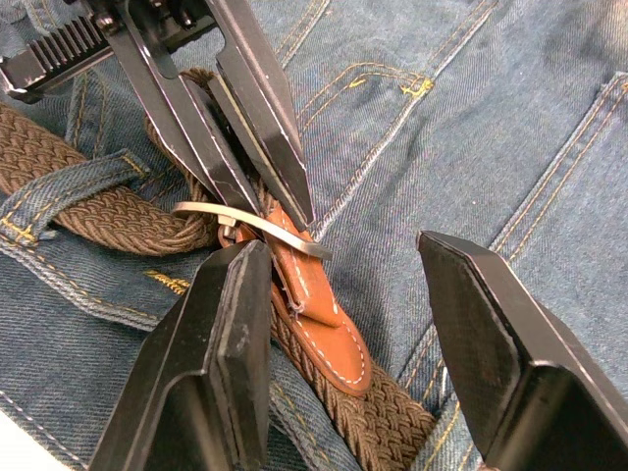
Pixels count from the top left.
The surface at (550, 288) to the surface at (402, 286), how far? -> 61 mm
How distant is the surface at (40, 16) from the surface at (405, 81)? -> 182 mm
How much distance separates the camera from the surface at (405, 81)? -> 206 mm
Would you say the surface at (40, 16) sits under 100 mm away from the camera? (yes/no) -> no
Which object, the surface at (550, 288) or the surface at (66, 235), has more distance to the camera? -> the surface at (550, 288)
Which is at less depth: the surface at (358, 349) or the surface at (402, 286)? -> the surface at (358, 349)
